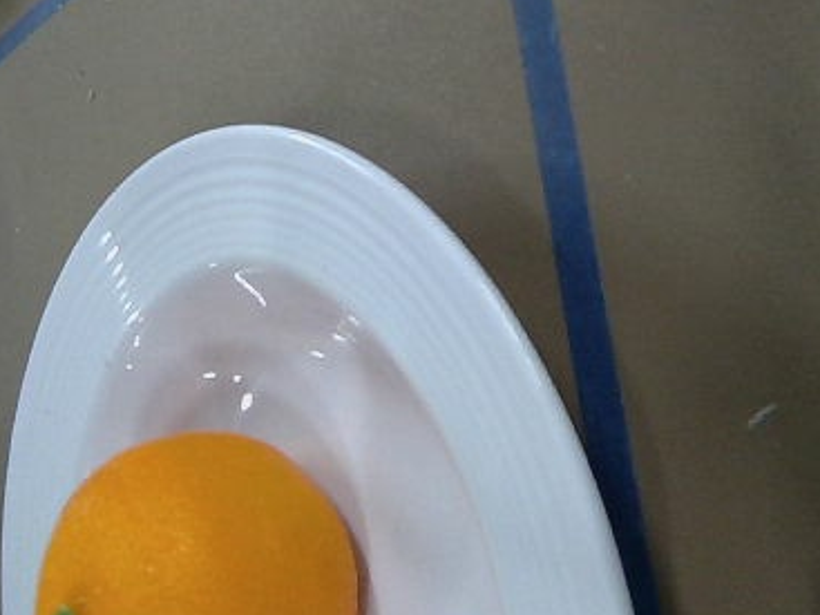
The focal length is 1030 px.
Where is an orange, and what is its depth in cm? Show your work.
Location: (197, 591)
Edge pixels: (39, 589), (363, 589)
Span in pixels = 363 - 39 = 324 px
True span ≈ 6.9 cm
Distance = focal length · true span / span in pixels = 1030 · 6.9 / 324 = 21.9 cm
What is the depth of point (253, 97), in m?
0.28
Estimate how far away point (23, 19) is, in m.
0.40
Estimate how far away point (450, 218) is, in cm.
22.7
